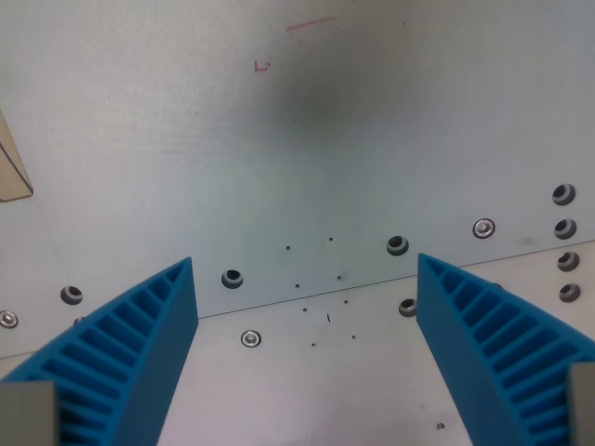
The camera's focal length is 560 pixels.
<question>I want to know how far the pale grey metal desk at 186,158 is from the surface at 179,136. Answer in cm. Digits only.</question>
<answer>1.3</answer>
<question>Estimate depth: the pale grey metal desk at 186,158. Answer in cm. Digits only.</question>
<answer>32.5</answer>
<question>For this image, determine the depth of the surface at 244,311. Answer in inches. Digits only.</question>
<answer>14.5</answer>
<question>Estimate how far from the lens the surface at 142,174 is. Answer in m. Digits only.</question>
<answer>0.328</answer>
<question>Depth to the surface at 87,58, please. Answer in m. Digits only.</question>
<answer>0.300</answer>
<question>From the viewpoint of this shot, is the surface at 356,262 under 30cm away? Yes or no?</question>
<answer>no</answer>
